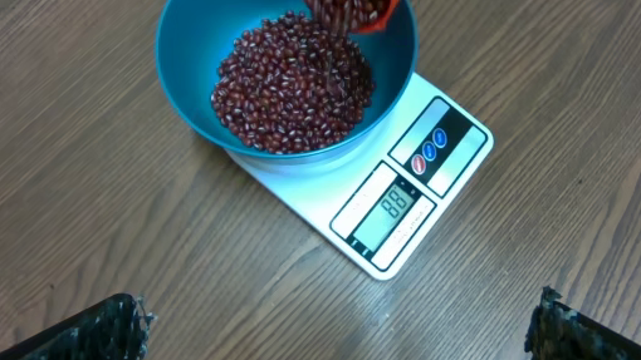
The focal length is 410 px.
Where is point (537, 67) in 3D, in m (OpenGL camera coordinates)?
(0.196, 0.102, -0.356)

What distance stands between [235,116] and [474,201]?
0.653 feet

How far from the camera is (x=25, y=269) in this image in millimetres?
331

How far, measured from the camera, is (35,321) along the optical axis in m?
0.32

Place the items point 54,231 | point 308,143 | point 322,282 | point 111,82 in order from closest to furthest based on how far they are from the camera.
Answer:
point 308,143 < point 322,282 < point 54,231 < point 111,82

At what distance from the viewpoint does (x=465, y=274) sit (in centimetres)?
31.0

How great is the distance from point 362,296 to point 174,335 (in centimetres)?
14.4

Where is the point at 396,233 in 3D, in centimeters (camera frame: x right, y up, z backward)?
(5.7, -4.1, -30.5)

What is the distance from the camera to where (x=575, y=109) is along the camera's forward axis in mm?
342

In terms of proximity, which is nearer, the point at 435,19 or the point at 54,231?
the point at 54,231

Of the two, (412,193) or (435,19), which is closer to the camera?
(412,193)

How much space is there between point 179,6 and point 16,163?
0.686 ft

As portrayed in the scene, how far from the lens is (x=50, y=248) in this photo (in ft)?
1.10

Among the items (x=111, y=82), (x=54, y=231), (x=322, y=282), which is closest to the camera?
(x=322, y=282)

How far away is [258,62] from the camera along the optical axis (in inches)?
12.31

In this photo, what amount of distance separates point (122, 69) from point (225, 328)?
0.811ft

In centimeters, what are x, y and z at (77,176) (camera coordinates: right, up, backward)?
(-20.3, 0.3, -35.1)

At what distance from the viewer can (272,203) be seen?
0.33 metres

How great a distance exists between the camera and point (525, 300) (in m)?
0.30

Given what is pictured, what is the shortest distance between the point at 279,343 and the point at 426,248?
0.13 m

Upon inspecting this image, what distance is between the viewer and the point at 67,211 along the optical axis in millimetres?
343

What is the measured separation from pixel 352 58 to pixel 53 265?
28.5 centimetres
